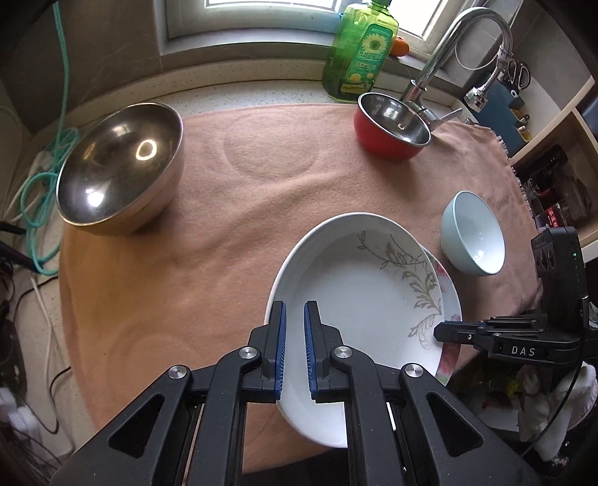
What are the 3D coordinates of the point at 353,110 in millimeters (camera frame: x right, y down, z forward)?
(94, -225, 316)

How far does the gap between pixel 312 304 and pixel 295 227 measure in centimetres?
12.5

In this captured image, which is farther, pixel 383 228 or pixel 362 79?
pixel 362 79

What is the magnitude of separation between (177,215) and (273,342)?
17.8cm

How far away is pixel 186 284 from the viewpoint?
19.0 centimetres

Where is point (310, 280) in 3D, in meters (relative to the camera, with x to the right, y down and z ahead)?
(0.010, 0.021, 0.153)

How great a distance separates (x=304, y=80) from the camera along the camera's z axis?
0.382m

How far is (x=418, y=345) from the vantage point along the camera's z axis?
0.571 ft

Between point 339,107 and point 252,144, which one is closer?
point 252,144

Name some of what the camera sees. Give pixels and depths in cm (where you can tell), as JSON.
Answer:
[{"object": "pink cloth", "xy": [224, 209], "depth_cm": 21.7}, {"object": "tap", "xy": [437, 58]}, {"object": "large steel bowl", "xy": [120, 168], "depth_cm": 17.5}, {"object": "green soap bottle", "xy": [359, 49]}, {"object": "light blue bowl", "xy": [473, 234], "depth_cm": 24.6}]

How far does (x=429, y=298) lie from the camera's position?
0.186 meters

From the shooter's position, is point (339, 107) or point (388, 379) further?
point (339, 107)

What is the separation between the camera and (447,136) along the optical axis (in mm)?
351

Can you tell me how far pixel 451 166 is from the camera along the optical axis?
32.5 centimetres

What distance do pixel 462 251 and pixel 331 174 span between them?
0.172 m

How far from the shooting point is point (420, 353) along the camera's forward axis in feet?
0.563

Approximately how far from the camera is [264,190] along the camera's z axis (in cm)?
23.1

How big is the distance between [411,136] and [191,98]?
1.218 feet
